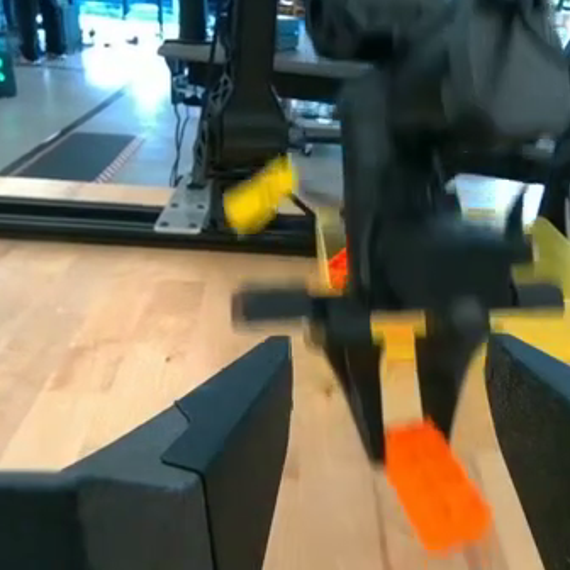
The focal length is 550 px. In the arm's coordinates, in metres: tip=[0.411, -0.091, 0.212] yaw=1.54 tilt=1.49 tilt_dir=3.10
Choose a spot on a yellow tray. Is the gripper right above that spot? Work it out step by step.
Yellow tray: pixel (564, 333)
Where the gripper would land: below the image
Offset right in the image ≈ 0.197 m
Offset up in the image ≈ 0.308 m
Image right, in the arm's axes = (cos(yaw), sin(yaw)) = (cos(1.54), sin(1.54)) = (0.031, 1.000)
Image up, in the arm's axes = (-sin(yaw), cos(yaw)) = (-1.000, 0.031)
Move = offset right · image right + offset up · image up = 0.197 · (0.031, 1.000) + 0.308 · (-1.000, 0.031) = (-0.302, 0.207) m
Target = tip + move = (0.411, -0.091) + (-0.302, 0.207) = (0.109, 0.116) m
Distance to move = √((-0.302)² + 0.207²) = 0.366 m
Lined up (within 0.02 m)? 0.366 ≥ 0.02, so no
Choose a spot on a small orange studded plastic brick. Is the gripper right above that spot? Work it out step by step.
Small orange studded plastic brick: pixel (443, 491)
Where the gripper would land: below the image
Offset right in the image ≈ 0.055 m
Offset up in the image ≈ 0.108 m
Image right, in the arm's axes = (cos(yaw), sin(yaw)) = (cos(1.54), sin(1.54)) = (0.031, 1.000)
Image up, in the arm's axes = (-sin(yaw), cos(yaw)) = (-1.000, 0.031)
Move = offset right · image right + offset up · image up = 0.055 · (0.031, 1.000) + 0.108 · (-1.000, 0.031) = (-0.106, 0.058) m
Target = tip + move = (0.411, -0.091) + (-0.106, 0.058) = (0.305, -0.033) m
Distance to move = √((-0.106)² + 0.058²) = 0.121 m
Lined up (within 0.02 m)? 0.121 ≥ 0.02, so no
